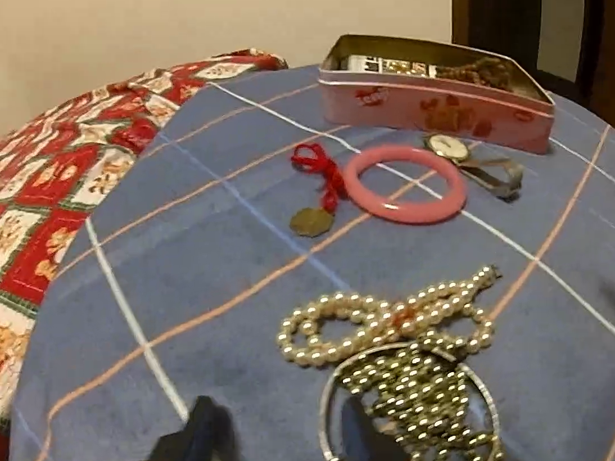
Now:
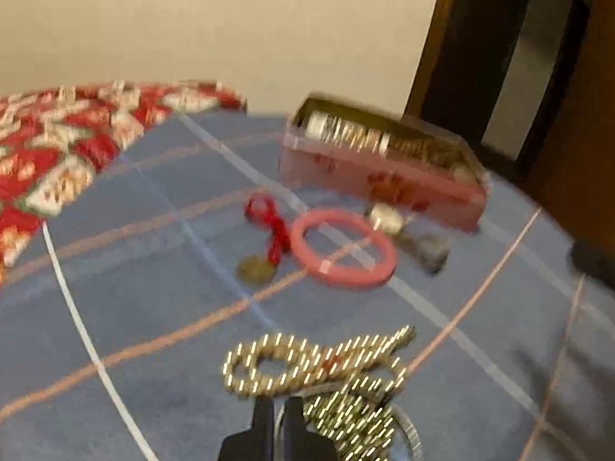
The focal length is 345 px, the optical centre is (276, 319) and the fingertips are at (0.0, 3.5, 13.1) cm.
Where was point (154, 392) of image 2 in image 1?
[207, 369]
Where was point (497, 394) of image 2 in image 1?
[591, 340]
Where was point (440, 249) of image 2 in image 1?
[512, 172]
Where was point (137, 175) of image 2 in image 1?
[177, 151]
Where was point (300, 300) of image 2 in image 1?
[363, 246]
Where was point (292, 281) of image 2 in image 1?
[353, 226]
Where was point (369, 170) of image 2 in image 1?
[420, 95]
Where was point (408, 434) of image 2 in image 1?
[486, 399]
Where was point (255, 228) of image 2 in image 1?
[305, 178]
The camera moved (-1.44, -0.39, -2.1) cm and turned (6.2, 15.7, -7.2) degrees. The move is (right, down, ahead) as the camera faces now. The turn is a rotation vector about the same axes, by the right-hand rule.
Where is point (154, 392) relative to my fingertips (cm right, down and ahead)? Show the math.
Match in image 1: (207, 369)
Lens distortion: too large to triangulate
Depth ≈ 14.4 cm
Right of the camera ≈ -5.4 cm
Down from the camera ≈ 3.2 cm
From the fingertips = (right, down, depth) - fingertips = (-5.4, 3.2, 14.4) - (0.0, 3.5, 13.1) = (-5.4, -0.3, 1.3) cm
Between the fingers? no
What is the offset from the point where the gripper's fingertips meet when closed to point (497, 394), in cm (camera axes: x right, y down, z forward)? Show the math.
Match in image 1: (591, 340)
Lens distortion: too large to triangulate
Depth ≈ 17.2 cm
Right of the camera ≈ 13.2 cm
Down from the camera ≈ 4.5 cm
From the fingertips = (right, down, depth) - fingertips = (13.2, 4.5, 17.2) - (0.0, 3.5, 13.1) = (13.2, 1.0, 4.1) cm
Between the fingers? no
